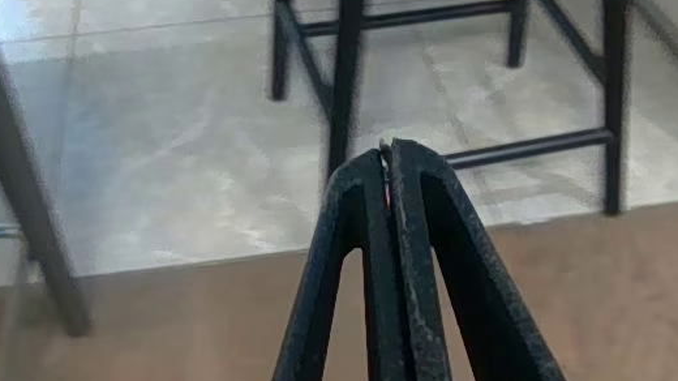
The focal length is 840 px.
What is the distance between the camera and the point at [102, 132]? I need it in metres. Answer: 1.33 m
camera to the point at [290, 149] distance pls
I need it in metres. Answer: 1.29 m
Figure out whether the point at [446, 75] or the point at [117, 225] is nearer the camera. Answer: The point at [117, 225]
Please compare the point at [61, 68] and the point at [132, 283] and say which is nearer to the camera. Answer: The point at [132, 283]
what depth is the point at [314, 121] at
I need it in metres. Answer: 1.34 m
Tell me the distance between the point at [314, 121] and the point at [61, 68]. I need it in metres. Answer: 0.47 m
